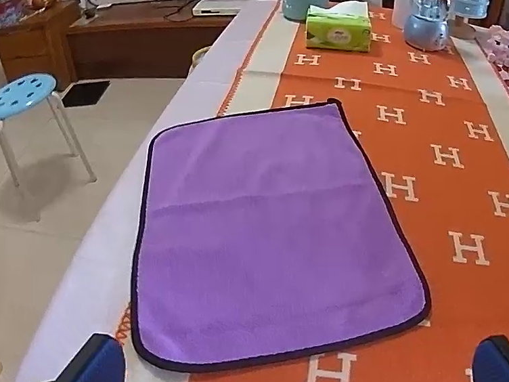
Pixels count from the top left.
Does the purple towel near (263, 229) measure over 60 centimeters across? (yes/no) No
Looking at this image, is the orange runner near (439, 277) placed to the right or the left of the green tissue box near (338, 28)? Right
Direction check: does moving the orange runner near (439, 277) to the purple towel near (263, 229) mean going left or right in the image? Left
